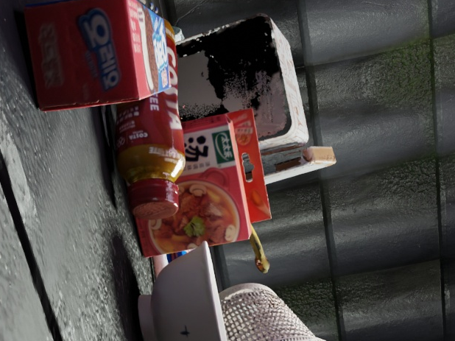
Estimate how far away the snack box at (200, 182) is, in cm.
62.8
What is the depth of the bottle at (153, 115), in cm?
56.8
